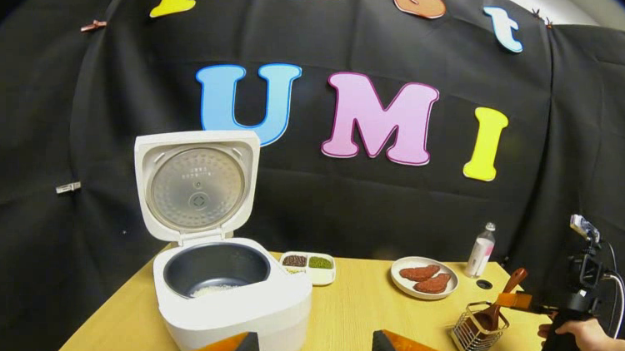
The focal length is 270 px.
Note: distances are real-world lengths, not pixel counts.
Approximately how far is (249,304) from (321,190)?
0.558 m

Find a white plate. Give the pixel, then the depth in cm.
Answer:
(423,276), 66.9 cm

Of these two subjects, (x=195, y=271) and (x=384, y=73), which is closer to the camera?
(x=195, y=271)

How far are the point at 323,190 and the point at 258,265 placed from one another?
1.294 ft

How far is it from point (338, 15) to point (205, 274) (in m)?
0.933

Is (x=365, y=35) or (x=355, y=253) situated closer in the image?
(x=365, y=35)

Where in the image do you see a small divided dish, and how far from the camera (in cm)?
(309, 265), 72.8 cm

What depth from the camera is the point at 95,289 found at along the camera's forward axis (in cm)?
70.6

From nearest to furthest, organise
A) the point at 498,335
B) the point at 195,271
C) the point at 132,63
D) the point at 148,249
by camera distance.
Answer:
the point at 498,335, the point at 195,271, the point at 132,63, the point at 148,249

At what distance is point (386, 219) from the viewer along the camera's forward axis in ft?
2.794

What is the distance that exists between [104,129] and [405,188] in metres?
1.108

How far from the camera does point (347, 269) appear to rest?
735 mm

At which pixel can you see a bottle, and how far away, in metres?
(482, 250), 0.647 metres

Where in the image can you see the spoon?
[501,300]

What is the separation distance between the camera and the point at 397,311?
1.730 feet

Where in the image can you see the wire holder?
[475, 330]

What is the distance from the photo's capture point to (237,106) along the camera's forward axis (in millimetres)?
788

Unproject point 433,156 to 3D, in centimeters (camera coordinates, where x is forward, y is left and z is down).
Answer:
(81.2, -39.5, -8.1)

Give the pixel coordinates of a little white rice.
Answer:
(212, 289)

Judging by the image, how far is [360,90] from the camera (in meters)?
0.777

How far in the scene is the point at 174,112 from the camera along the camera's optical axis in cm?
78.8

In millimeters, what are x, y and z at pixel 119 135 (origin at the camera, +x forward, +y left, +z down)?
(780, 695, -196)

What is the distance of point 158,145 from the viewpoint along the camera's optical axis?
0.407 m
